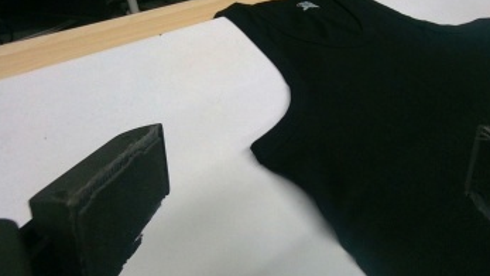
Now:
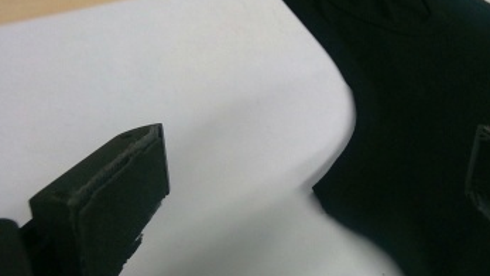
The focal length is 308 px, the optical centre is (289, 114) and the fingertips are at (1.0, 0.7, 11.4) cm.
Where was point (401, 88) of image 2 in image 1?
[329, 83]
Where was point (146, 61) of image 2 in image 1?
[142, 80]
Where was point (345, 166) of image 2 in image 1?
[276, 134]
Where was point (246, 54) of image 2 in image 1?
[213, 70]
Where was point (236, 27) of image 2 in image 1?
[208, 54]
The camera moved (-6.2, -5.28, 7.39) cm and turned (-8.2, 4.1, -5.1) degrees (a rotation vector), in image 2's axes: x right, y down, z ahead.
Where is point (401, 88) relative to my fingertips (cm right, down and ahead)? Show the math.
Same point in image 1: (329, 83)
Lens distortion: small
Corrected for the turn = (329, 83) rotated by (8.2, -4.1, 5.1) degrees = (312, 41)
Shift in x = 312 − 401 = -89 px
Pixels from centre = 312 − 289 = 23 px
Depth = (focal length × move right − pixels from centre × move ahead) / shift = (308 × (-6.2) − 23 × 7.39) / (-89) = (-1909.6 − 169.97) / (-89) = -2079.57 / (-89) = 23.4 cm
Right of the camera = (x − centre x) × depth / focal length = (401 − 289) × 23.4 / 308 = 8.5 cm
Down from the camera = (y − centre y) × depth / focal length = (88 − 114) × 23.4 / 308 = -2.0 cm
From the fingertips = (right, down, depth) − fingertips = (8.5, -2.0, 23.4) − (1.0, 0.7, 11.4) = (7.5, -2.7, 12.0) cm
If I closed now, would that point be between the fingertips? no
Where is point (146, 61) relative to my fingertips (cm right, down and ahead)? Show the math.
Same point in image 1: (142, 80)
Lens distortion: small
Corrected for the turn = (142, 80) rotated by (8.2, -4.1, 5.1) degrees = (115, 17)
Shift in y = 17 − 61 = -44 px
Pixels from centre = 17 − 114 = -97 px
Depth = (focal length × move down − pixels from centre × move ahead) / shift = (308 × (-5.28) − (-97) × 7.39) / (-44) = (-1626.24 − (-716.83)) / (-44) = -909.41 / (-44) = 20.7 cm
Right of the camera = (x − centre x) × depth / focal length = (146 − 289) × 20.7 / 308 = -9.6 cm
Down from the camera = (y − centre y) × depth / focal length = (61 − 114) × 20.7 / 308 = -3.6 cm
From the fingertips = (right, down, depth) − fingertips = (-9.6, -3.6, 20.7) − (1.0, 0.7, 11.4) = (-10.6, -4.3, 9.3) cm
If I closed now, would that point be between the fingertips? no
